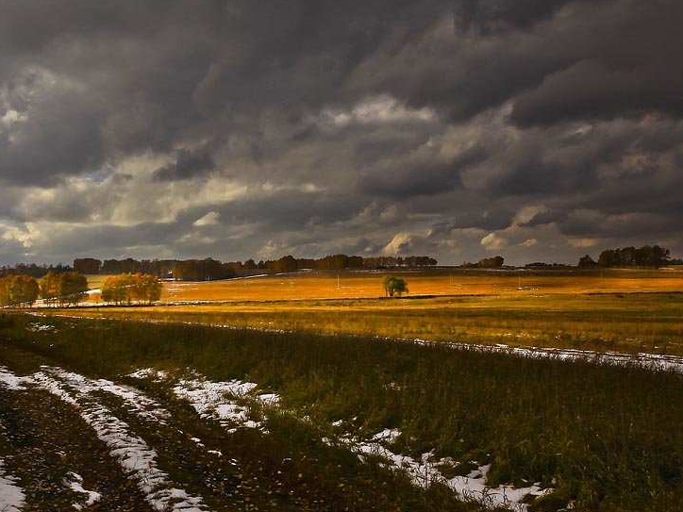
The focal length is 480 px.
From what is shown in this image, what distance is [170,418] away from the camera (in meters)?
12.4

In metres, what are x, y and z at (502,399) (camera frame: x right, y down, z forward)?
(3.55, 3.26, 12.05)

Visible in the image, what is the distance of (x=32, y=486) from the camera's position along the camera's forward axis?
777 centimetres

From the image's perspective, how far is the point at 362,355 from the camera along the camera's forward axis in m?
17.3

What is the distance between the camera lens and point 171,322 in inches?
1208

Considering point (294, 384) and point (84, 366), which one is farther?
point (84, 366)

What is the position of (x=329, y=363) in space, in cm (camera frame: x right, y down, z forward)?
(-51, 344, 1594)

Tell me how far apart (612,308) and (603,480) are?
7675 cm

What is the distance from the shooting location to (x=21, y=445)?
9662mm

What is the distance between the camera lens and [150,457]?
31.0ft

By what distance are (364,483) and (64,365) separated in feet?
53.6

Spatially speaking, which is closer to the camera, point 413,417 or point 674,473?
point 674,473

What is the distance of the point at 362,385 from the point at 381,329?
106ft

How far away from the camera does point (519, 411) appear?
1099 centimetres

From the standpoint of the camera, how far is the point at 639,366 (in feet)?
59.8

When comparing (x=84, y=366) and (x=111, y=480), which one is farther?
(x=84, y=366)

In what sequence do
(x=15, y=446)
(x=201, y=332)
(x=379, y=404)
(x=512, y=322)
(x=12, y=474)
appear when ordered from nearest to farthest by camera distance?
(x=12, y=474)
(x=15, y=446)
(x=379, y=404)
(x=201, y=332)
(x=512, y=322)

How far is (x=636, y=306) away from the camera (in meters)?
78.7

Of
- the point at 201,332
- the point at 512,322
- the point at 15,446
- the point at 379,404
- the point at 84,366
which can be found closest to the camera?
the point at 15,446

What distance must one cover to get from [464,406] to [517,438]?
1.62 m

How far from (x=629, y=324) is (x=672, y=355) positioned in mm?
21410

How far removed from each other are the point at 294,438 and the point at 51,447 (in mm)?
5259

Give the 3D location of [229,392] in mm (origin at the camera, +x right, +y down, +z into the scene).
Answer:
(-3456, 4108, 14468)
